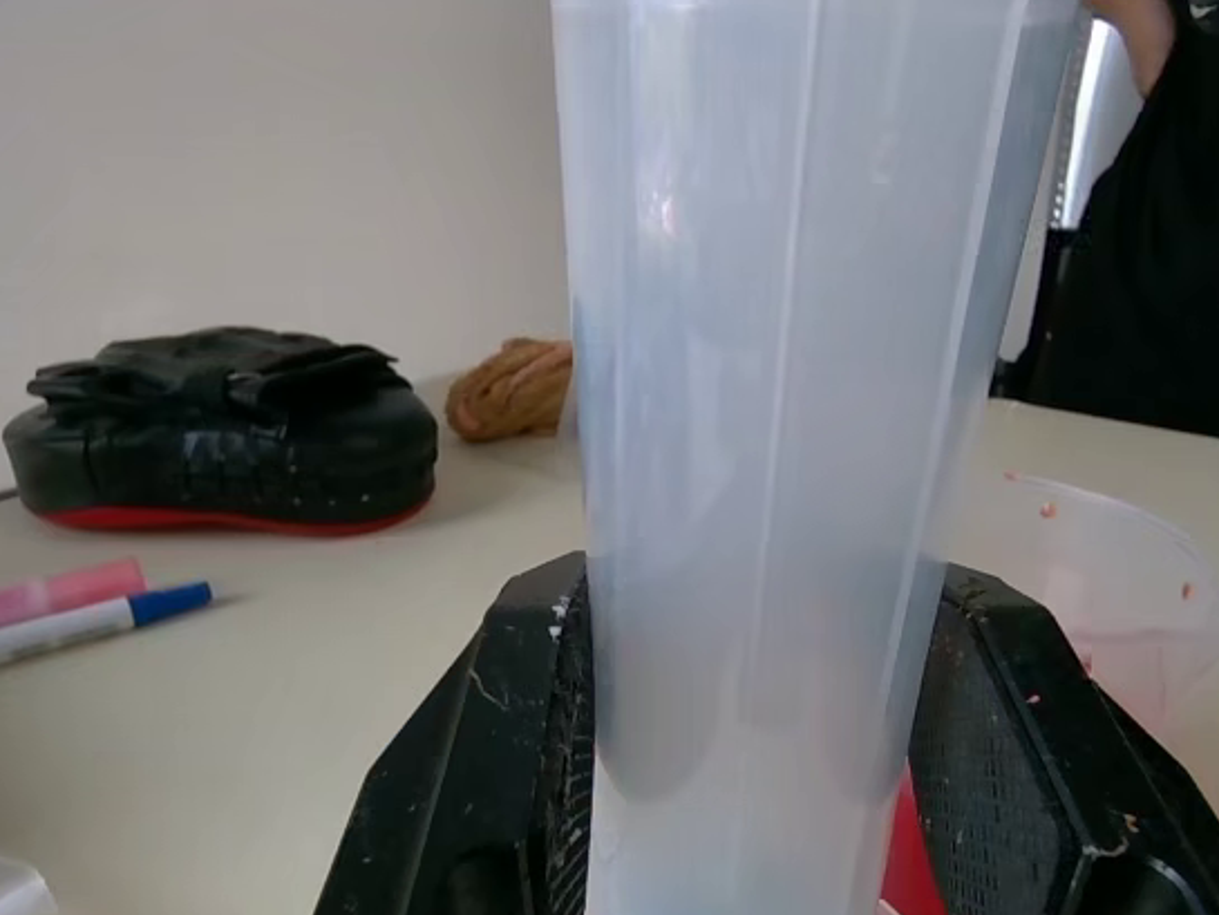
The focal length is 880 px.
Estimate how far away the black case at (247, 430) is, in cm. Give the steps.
Actual size ~ 22.0 cm
Edges: (10, 425), (437, 434)
Size in the image = sqrt((437 - 10)**2 + (434 - 425)**2) = 427 px
Distance from the camera = focal length * actual size / size in the image = 880 * 22.0 / 427 = 45.3 cm
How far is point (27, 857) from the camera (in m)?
0.24
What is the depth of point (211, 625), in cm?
36.8
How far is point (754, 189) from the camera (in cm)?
6.5
